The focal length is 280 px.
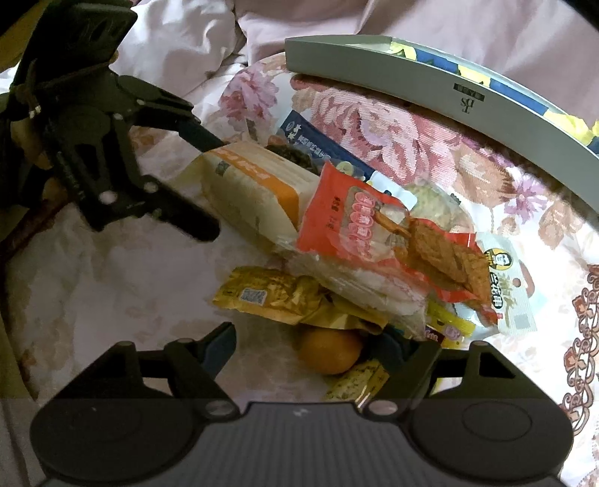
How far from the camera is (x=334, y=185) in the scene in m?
0.157

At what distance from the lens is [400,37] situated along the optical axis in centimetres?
33.1

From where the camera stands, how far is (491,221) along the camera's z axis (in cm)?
18.4

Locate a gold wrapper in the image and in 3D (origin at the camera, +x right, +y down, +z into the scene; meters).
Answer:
(273,295), at (-0.015, 0.018, 0.142)

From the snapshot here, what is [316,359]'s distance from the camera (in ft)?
0.460

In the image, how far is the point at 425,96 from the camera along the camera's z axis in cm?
16.5

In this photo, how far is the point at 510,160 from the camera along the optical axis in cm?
15.9

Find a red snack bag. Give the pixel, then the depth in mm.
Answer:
[374, 232], 147 mm

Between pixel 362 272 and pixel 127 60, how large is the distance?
1.111ft

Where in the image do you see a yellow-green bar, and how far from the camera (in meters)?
(359, 381), 0.136 meters

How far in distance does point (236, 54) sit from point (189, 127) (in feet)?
0.875

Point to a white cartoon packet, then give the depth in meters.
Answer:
(513, 295), 0.144 meters

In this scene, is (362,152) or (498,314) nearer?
(498,314)

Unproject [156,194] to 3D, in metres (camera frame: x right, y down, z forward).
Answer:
(-0.070, -0.032, 0.118)

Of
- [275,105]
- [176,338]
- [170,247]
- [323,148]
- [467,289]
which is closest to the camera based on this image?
[467,289]

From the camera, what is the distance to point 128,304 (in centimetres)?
17.3

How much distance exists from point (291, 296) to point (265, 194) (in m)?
0.063

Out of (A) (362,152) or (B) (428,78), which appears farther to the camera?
(A) (362,152)

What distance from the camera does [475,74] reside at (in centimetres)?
27.3

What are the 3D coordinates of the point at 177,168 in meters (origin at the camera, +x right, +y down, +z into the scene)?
(-0.132, -0.098, 0.261)

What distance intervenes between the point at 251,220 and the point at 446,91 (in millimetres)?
165
